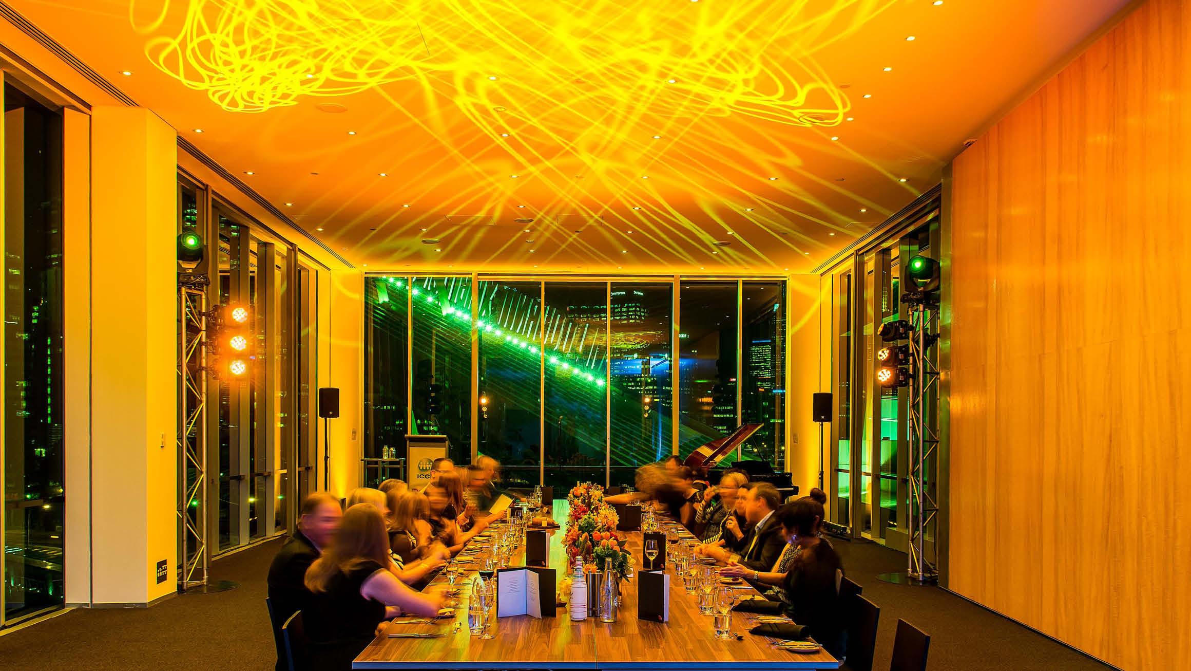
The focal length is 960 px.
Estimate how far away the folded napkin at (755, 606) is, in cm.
441.8
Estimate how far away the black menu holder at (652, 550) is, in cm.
573.8
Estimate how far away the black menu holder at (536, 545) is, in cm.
584.4
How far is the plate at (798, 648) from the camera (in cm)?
368.8
